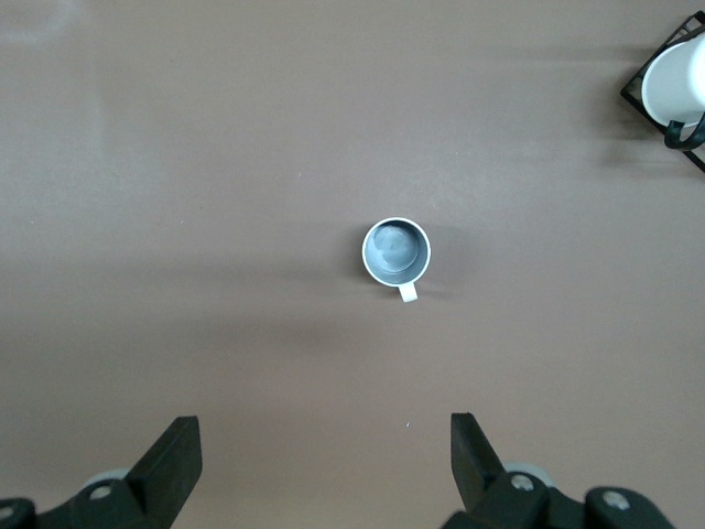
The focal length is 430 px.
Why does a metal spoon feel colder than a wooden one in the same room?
Metal conducts heat away from your hand faster than wood does.

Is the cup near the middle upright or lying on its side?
Upright

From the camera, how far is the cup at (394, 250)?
Roughly 599 mm.

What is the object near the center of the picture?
A small cup with a handle

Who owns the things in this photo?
I can't tell from the photo who owns them.

